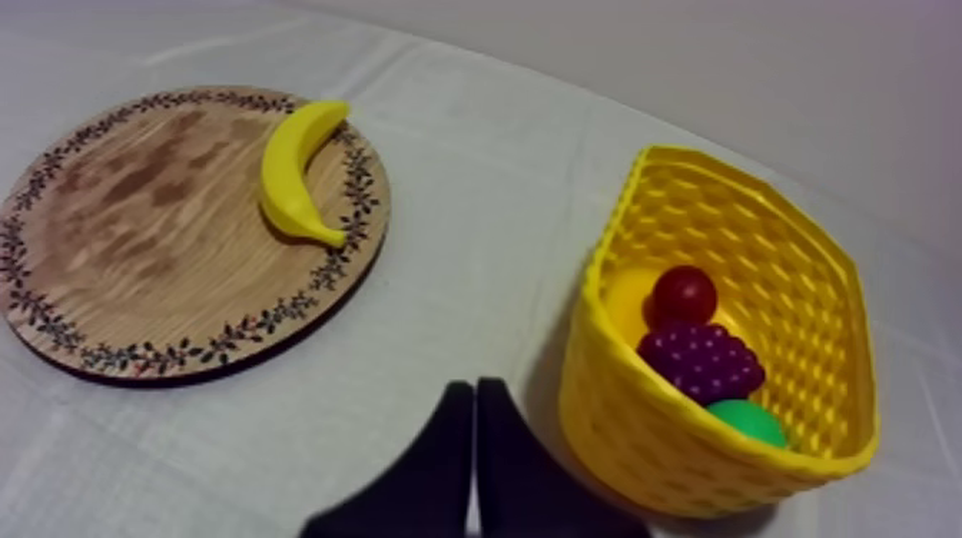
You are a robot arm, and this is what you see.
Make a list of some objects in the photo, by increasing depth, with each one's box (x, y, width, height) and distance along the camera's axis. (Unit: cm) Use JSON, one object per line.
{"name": "green toy fruit", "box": [707, 399, 80, 49], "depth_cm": 27.2}
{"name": "purple toy grapes", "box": [638, 323, 128, 83], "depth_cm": 29.9}
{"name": "round wooden board", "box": [0, 87, 389, 292], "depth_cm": 31.3}
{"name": "yellow toy banana", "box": [261, 102, 88, 146], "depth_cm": 33.6}
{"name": "red ball", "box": [653, 266, 64, 57], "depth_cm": 35.5}
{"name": "yellow basket", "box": [560, 146, 319, 372], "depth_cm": 36.7}

